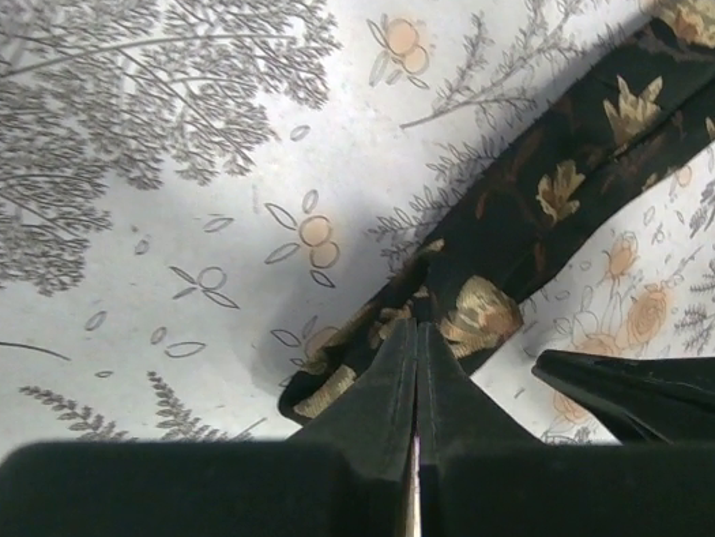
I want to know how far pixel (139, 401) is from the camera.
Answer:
It's 0.165 m away.
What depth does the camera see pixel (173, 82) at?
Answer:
Depth: 0.146 m.
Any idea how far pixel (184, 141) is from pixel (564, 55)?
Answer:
Around 0.128 m, point to point.
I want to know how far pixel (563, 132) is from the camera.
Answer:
Looks like 0.187 m.
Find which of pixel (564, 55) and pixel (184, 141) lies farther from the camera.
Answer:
I think pixel (564, 55).
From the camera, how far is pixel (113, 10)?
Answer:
Maybe 0.137 m.
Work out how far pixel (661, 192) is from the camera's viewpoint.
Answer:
Roughly 0.234 m.
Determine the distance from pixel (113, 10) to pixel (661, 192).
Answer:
Approximately 0.209 m.
